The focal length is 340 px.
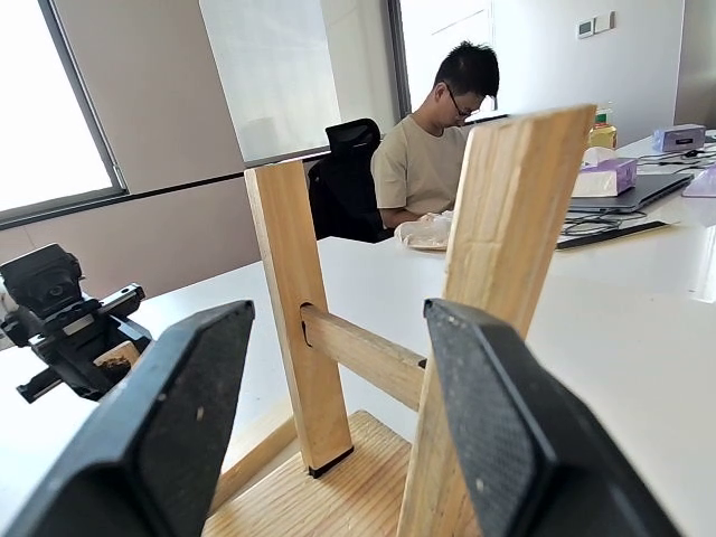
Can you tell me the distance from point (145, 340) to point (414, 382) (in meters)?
0.19

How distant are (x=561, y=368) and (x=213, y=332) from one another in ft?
1.10

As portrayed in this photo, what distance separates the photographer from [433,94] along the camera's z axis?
1.13 metres

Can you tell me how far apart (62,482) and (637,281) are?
56.1cm

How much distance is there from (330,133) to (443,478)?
5.225 feet

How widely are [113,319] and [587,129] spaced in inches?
11.29

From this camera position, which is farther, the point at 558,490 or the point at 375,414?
the point at 375,414

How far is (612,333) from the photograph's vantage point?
34.8 centimetres

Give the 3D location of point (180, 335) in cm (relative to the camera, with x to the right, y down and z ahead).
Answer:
(-3.6, 1.0, 7.3)

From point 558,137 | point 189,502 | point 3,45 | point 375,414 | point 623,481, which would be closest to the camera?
point 623,481

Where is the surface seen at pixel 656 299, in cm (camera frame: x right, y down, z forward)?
(35.3, 1.2, 38.9)

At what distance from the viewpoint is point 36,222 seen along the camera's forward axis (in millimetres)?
1153

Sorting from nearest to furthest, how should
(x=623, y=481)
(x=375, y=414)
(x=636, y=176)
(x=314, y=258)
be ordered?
(x=623, y=481)
(x=314, y=258)
(x=375, y=414)
(x=636, y=176)

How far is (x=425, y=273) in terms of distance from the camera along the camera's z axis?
591 millimetres

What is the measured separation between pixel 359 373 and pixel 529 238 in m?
0.11

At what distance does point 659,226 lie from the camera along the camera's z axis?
0.58 metres

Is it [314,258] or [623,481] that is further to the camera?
[314,258]

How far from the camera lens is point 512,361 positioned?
0.206 feet

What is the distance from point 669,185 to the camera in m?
0.73

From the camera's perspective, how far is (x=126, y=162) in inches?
49.50

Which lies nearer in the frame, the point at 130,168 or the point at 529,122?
the point at 529,122

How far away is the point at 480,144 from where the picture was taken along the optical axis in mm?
93

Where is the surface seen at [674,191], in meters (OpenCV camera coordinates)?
(0.711, -0.212, 0.738)
